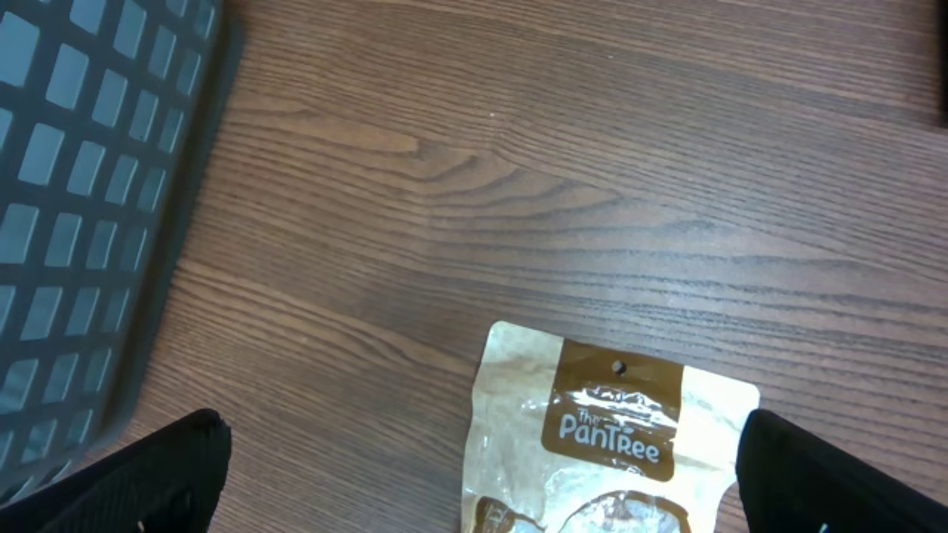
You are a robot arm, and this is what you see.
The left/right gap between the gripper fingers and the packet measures 2.8 in right.
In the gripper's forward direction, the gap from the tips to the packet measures 5.0 in.
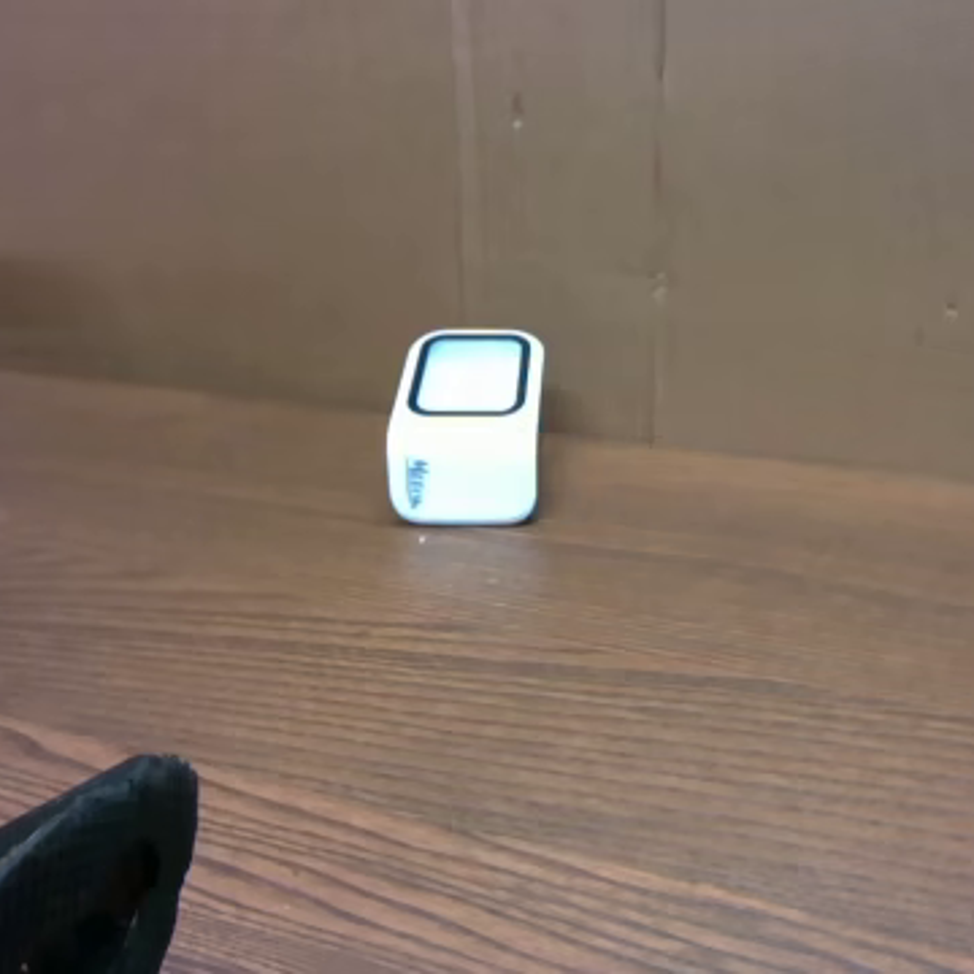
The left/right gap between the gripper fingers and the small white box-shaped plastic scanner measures 3.6 in left.
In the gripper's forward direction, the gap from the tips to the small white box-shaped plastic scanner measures 16.6 in.
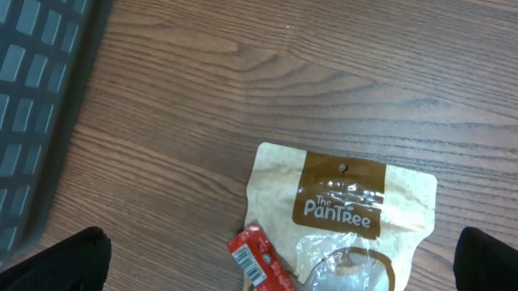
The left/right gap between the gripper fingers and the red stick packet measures 0.8 in left.
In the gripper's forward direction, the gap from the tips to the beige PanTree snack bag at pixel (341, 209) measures 5.8 in.
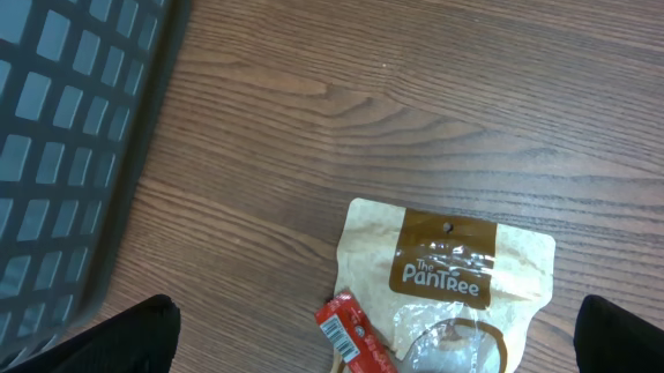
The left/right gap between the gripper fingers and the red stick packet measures 0.8 in left.
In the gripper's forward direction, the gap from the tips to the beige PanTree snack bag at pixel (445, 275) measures 5.8 in.
